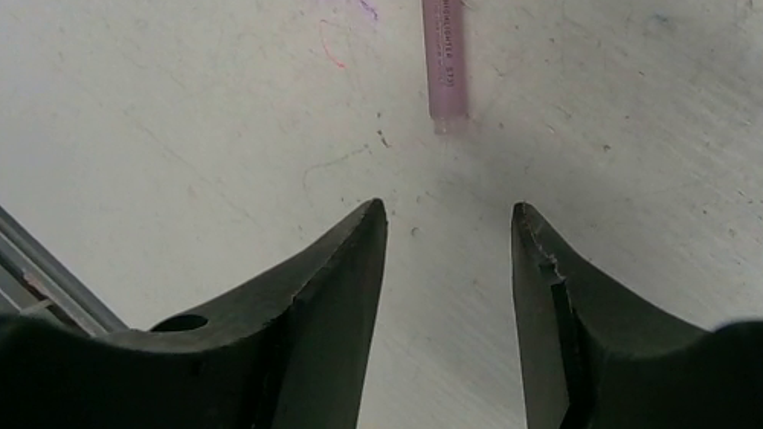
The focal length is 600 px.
depth of the pink pen at pixel 443,5: 17.6 cm.
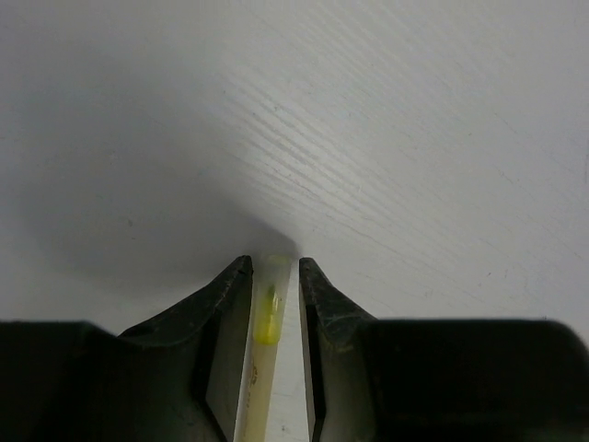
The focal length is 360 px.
depth of the pale yellow pen at pixel 268,322: 16.0 cm.
